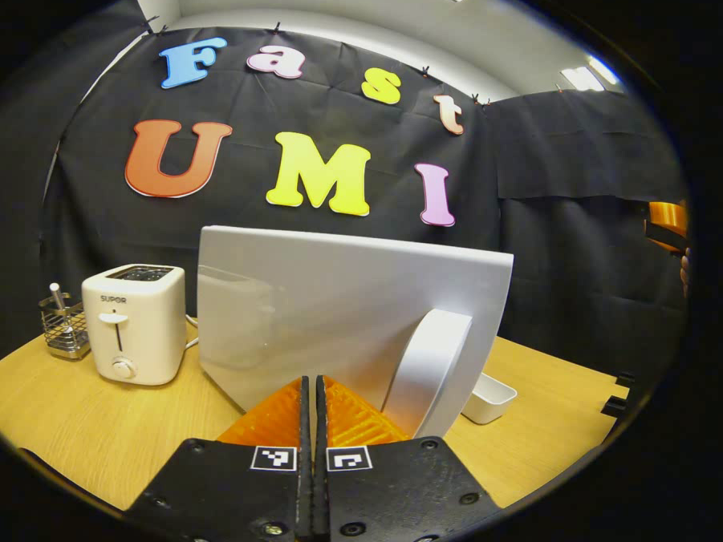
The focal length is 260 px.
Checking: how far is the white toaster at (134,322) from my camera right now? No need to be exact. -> Roughly 22 cm.
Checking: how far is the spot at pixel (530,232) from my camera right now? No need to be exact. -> Roughly 99 cm.
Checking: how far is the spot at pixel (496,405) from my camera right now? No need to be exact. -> Roughly 27 cm.
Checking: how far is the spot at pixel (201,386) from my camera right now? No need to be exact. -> Roughly 28 cm.
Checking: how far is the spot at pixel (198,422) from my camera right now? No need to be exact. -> Roughly 21 cm.
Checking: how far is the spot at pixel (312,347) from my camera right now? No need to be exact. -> Roughly 17 cm.
